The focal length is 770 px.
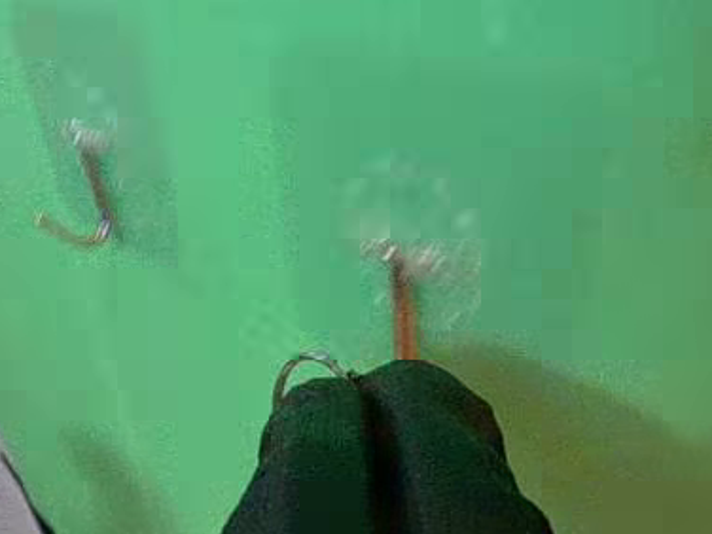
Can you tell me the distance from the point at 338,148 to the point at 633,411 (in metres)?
0.050

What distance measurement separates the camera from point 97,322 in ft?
0.658

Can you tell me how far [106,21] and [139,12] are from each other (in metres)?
0.011

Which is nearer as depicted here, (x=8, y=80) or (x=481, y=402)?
(x=481, y=402)

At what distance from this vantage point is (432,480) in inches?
2.81

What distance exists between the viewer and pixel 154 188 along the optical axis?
14.6cm

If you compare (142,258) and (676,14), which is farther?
(142,258)

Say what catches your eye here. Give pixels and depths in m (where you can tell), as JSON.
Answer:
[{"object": "small metal key ring", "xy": [311, 366]}, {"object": "hook", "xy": [406, 303], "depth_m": 0.110}]

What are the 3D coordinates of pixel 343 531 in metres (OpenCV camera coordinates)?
(-0.001, 0.023, 0.064)

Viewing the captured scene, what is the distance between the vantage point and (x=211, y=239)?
5.47 inches

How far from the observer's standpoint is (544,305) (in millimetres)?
92

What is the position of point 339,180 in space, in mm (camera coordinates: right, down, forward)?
(-3, -12, 108)

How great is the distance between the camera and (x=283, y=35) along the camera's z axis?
10.3 cm

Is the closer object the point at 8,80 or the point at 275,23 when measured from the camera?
the point at 275,23

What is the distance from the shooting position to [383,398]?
0.091 meters

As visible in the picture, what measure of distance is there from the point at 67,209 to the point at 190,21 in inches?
3.21

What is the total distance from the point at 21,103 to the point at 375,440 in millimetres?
129

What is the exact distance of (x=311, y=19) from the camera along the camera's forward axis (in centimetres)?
9.9
